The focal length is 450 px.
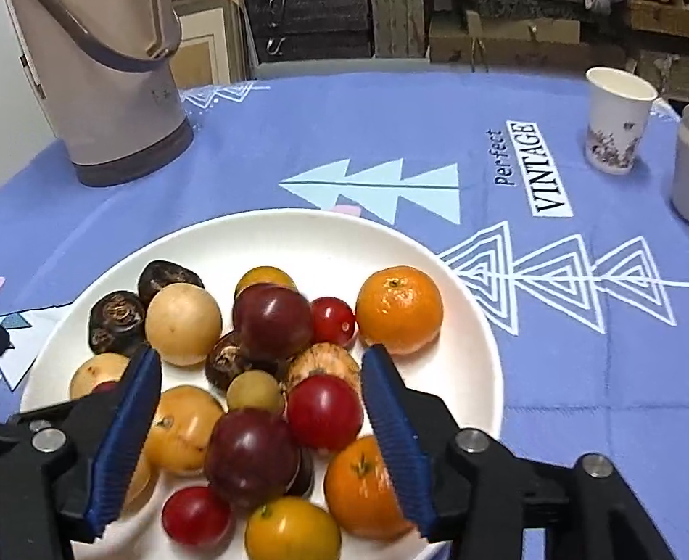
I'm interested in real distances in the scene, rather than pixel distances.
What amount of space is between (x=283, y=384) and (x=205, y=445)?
0.05 meters

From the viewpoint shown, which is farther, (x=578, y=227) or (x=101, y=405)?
(x=578, y=227)

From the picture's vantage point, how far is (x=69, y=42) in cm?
32.7

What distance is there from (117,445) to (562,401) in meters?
0.22

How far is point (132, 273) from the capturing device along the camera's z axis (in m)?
0.28

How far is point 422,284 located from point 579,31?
4.088 ft

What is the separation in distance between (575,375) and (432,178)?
0.717ft

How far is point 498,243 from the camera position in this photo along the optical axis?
31.7 centimetres

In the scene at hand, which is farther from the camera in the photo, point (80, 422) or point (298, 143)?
point (298, 143)

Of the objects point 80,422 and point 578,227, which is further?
point 578,227

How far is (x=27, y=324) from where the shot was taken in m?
0.29

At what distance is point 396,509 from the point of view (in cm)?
15.5

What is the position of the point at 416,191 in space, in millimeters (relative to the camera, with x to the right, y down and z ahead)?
(63, -74, 374)

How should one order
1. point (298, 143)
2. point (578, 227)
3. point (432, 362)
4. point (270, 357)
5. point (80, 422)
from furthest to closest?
1. point (298, 143)
2. point (578, 227)
3. point (432, 362)
4. point (270, 357)
5. point (80, 422)

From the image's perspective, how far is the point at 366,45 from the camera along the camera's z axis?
4.090ft

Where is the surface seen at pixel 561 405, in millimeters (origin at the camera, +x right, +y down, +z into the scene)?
(121, 69, 218)

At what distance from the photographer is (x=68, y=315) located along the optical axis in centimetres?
24.6

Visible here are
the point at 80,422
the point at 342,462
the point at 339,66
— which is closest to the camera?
the point at 80,422

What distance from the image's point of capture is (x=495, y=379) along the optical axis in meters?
0.20

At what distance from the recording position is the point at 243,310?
206 millimetres

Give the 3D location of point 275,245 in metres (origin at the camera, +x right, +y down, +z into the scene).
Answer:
(-0.047, -0.024, 0.302)

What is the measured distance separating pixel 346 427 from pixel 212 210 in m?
0.27

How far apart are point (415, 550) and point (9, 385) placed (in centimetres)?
28.8
